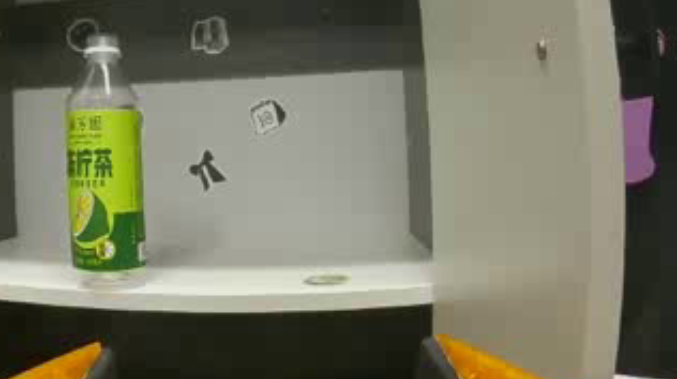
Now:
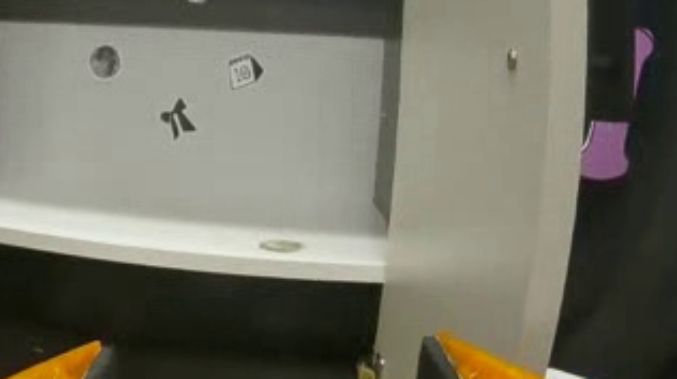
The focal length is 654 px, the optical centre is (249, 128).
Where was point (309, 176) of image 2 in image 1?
[344, 213]
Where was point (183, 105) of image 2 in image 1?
[210, 157]
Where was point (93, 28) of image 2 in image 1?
[113, 89]
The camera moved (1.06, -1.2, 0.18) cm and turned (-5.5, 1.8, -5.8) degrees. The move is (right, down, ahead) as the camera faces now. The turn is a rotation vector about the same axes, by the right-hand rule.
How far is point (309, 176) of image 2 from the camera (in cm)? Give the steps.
In image 1: (344, 213)
Lens distortion: too large to triangulate
Depth by eye: about 77.9 cm
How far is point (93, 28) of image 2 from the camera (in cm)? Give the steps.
In image 1: (113, 89)
Lens distortion: too large to triangulate
Depth by eye: about 78.8 cm
